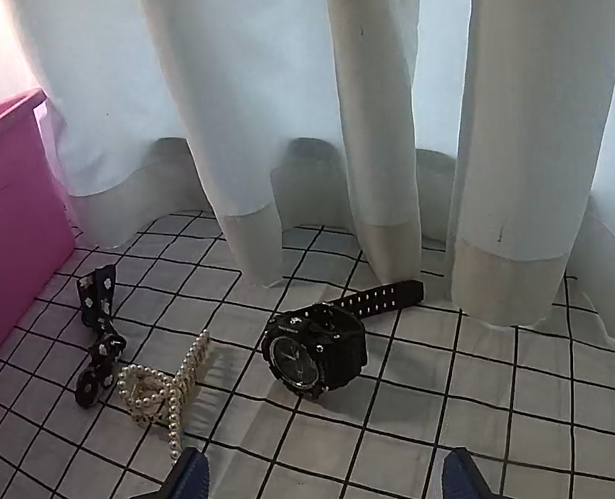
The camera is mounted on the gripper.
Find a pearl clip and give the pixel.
<164, 387>
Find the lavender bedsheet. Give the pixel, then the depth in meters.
I don't see any lavender bedsheet in this image.
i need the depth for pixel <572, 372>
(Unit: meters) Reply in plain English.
Looks like 0.274 m.
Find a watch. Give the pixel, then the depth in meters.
<320, 351>, 0.252 m
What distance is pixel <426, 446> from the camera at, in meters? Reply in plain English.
0.245 m, roughly.
